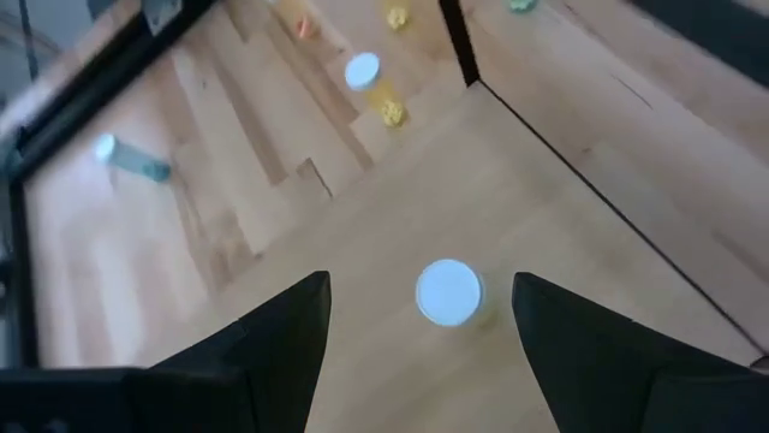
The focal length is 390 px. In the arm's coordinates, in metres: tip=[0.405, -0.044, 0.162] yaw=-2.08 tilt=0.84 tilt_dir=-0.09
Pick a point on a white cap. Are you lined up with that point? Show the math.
White cap: at (451, 292)
Going straight down, the gripper lands at: (465, 312)
Error right in the picture ≈ -0.004 m
Error up in the picture ≈ 0.007 m
Picture right, in the arm's axes = (cos(yaw), sin(yaw)) = (cos(-2.08), sin(-2.08)) = (-0.487, -0.873)
Picture up, in the arm's axes = (-sin(yaw), cos(yaw)) = (0.873, -0.487)
Move = error right · picture right + error up · picture up = -0.004 · (-0.487, -0.873) + 0.007 · (0.873, -0.487) = (0.008, 0.000) m
Goal = tip + move = (0.405, -0.044) + (0.008, 0.000) = (0.413, -0.044) m
Length of the move = √(0.008² + 0.000²) = 0.008 m
Lined up (within 0.02 m)? 0.008 < 0.02, so yes
